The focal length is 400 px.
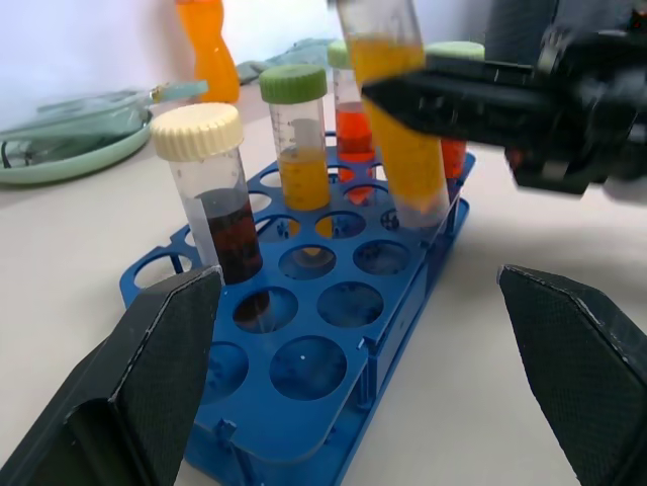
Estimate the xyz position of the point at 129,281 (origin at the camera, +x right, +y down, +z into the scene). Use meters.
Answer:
(-0.094, 0.018, 0.194)

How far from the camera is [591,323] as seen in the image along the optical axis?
68mm

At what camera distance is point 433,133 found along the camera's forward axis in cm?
16.4

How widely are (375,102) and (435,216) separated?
0.229ft

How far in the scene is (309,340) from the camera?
15.9 cm

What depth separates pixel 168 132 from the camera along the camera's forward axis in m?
0.148

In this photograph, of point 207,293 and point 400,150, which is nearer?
point 207,293

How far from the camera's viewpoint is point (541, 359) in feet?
0.273

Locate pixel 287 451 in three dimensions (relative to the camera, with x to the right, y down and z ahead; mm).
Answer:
(-11, 63, 120)

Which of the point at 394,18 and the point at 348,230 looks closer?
the point at 394,18

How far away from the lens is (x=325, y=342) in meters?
0.157

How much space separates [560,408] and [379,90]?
13.0cm

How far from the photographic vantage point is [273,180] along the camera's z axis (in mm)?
295

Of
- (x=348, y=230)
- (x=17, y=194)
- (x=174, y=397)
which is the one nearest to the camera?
(x=174, y=397)

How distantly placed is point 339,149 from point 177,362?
0.234 metres

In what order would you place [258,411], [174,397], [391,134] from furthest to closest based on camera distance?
[391,134]
[258,411]
[174,397]

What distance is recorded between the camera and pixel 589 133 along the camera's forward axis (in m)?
0.140

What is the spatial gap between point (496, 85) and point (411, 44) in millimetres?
36

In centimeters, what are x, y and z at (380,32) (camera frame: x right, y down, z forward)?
(2.2, -8.2, 15.4)

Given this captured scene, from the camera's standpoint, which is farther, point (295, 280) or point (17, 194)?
point (17, 194)

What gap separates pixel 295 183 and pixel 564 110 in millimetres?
135

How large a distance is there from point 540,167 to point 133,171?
0.400 meters

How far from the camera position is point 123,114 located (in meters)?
0.436
